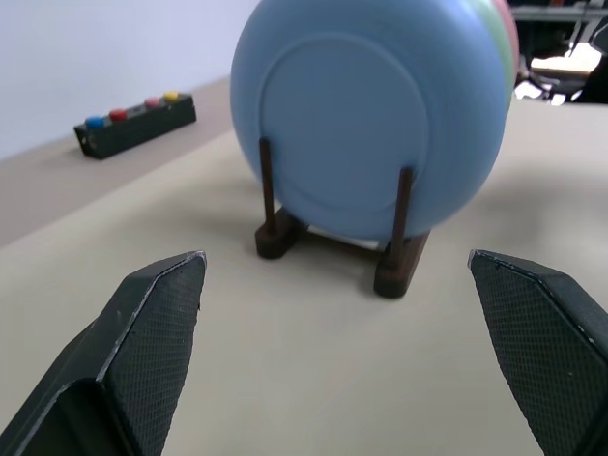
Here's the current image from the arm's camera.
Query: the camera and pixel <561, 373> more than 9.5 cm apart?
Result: No.
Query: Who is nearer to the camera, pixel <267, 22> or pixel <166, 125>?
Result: pixel <267, 22>
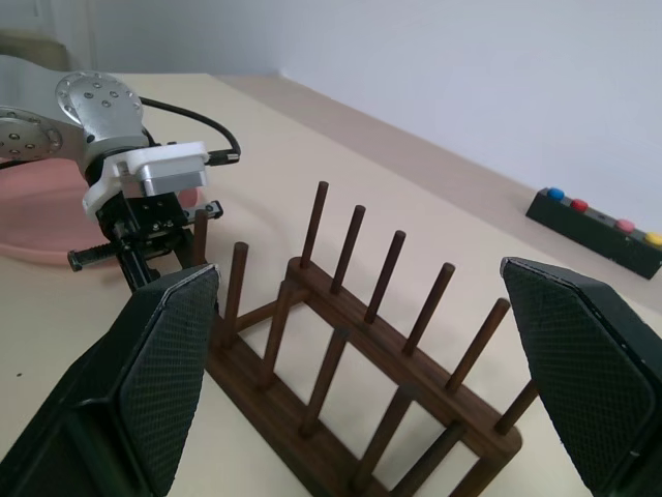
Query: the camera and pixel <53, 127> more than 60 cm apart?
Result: No.
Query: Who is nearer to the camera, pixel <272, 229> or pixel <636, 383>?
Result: pixel <636, 383>
